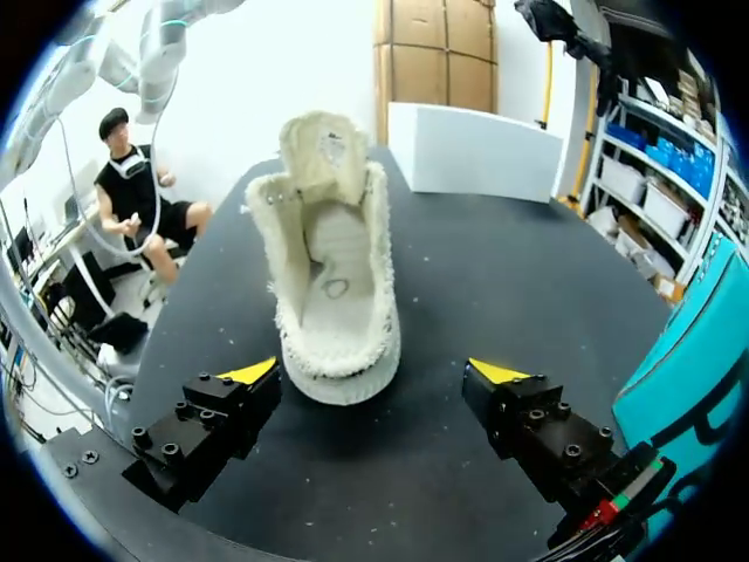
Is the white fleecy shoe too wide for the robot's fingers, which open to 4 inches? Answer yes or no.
no
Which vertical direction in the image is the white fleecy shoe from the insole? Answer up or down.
up
